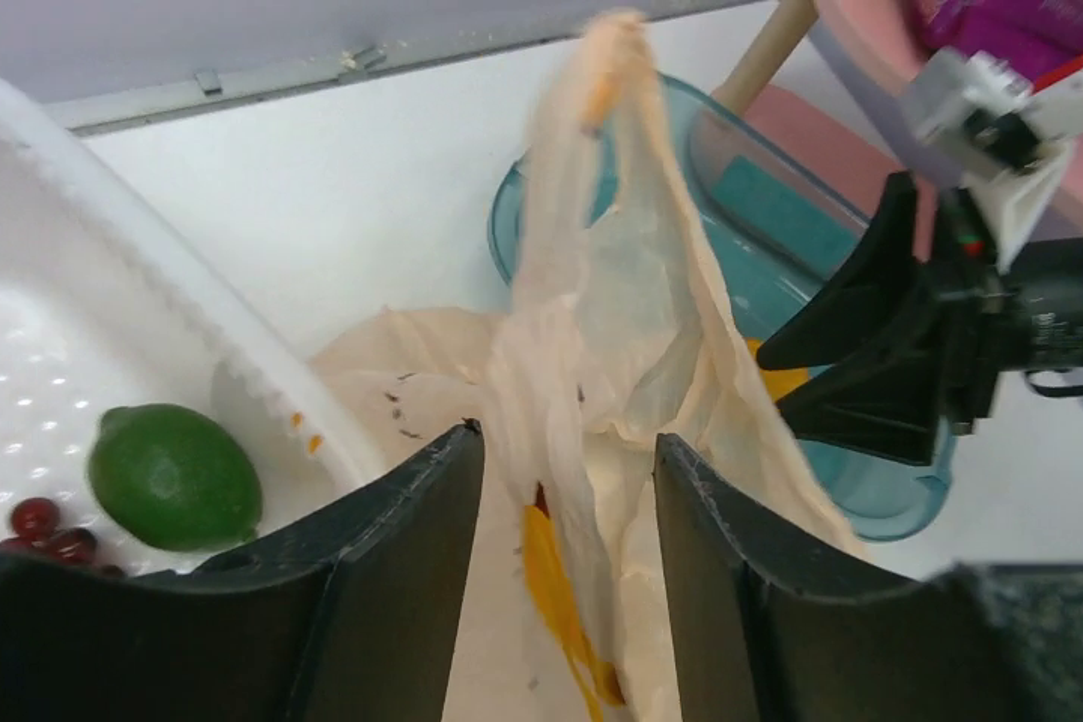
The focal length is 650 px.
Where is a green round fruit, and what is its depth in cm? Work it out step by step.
Pixel: (172, 477)
Opposite edges: (175, 405), (175, 551)
Apparent span = 551 - 405 = 146 px
Physical span ≈ 7.1 cm
Depth = focal length · physical span / apparent span = 650 · 7.1 / 146 = 31.6 cm
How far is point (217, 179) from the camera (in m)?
0.436
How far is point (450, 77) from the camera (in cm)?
54.0
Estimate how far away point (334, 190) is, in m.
0.463
